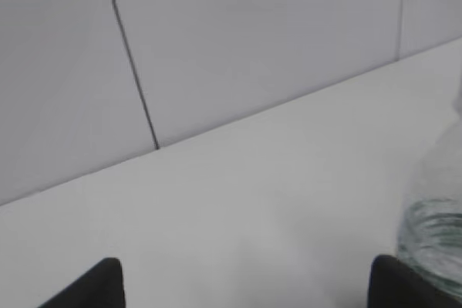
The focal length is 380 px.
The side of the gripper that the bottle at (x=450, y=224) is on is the right.
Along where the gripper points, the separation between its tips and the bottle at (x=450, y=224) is 4.0cm.
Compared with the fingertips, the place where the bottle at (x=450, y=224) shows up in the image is higher.
